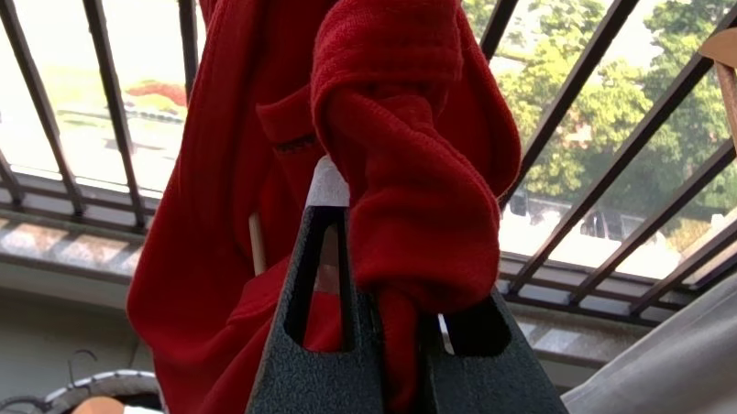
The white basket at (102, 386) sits 93 cm from the camera.
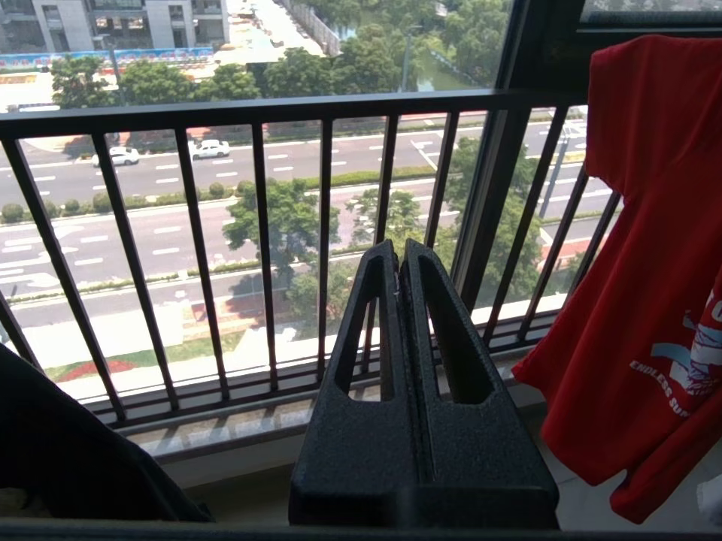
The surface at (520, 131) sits 100 cm from the camera.
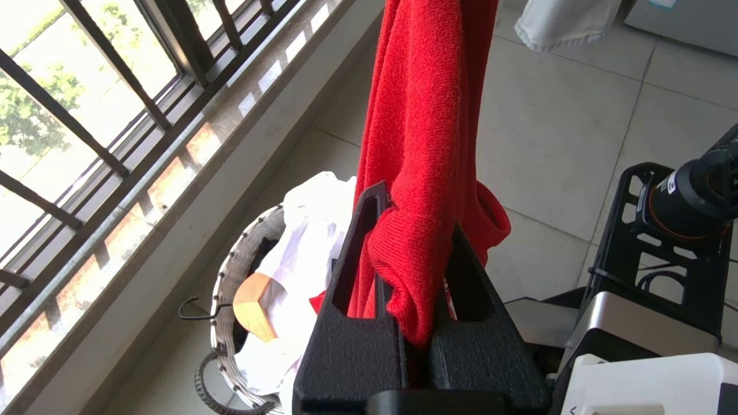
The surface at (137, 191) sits 86 cm from the camera.
